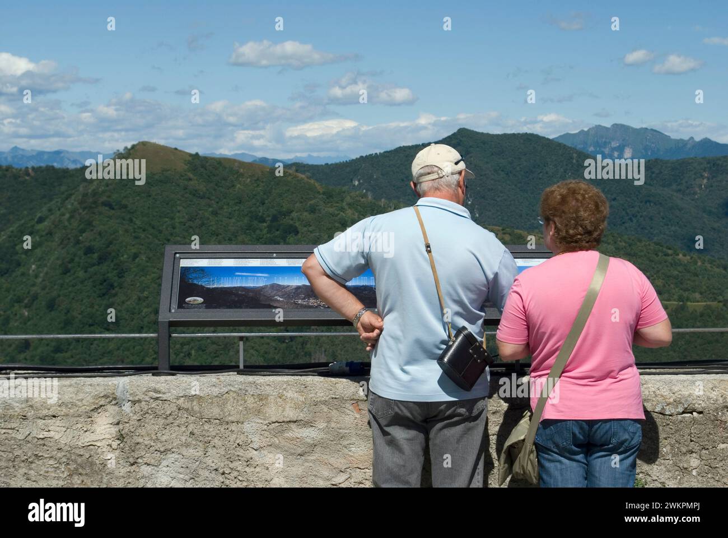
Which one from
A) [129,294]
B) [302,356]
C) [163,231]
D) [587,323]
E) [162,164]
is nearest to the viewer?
[587,323]

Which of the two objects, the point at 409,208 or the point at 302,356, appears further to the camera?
the point at 302,356

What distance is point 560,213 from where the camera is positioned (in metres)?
2.39

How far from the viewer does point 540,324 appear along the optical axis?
2354 millimetres

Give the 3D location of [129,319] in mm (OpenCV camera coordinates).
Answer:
(-10523, 2250, 34000)

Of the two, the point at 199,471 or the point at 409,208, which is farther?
the point at 199,471

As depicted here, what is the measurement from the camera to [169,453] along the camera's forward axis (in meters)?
3.19

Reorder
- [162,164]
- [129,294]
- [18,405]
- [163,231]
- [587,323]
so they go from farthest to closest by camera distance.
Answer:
[162,164], [163,231], [129,294], [18,405], [587,323]

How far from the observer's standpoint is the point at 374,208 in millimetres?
51531

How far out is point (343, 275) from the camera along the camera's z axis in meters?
2.60

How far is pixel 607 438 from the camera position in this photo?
234 centimetres

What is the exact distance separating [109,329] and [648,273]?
2980 centimetres

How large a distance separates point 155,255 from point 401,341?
141ft

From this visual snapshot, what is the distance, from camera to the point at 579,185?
94.9 inches

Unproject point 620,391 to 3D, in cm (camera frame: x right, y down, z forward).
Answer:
(79, 38, 235)

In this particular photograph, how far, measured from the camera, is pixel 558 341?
7.69 feet

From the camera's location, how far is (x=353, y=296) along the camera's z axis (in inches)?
104

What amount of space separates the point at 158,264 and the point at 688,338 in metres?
27.6

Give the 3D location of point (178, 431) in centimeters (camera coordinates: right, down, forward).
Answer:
(-78, 68, 317)

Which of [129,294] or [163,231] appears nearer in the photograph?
[129,294]

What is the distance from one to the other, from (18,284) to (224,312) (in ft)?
150

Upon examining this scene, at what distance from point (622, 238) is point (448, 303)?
51016 mm

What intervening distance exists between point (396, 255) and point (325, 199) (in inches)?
1967
